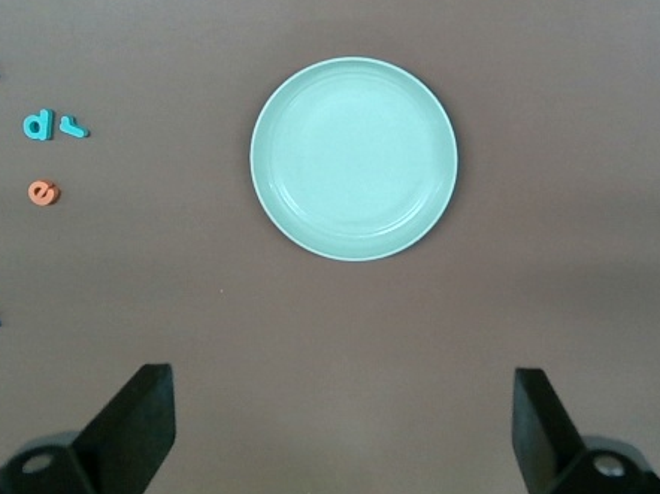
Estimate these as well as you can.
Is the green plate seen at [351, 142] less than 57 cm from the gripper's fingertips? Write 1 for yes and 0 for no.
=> 1
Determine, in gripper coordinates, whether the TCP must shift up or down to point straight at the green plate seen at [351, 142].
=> up
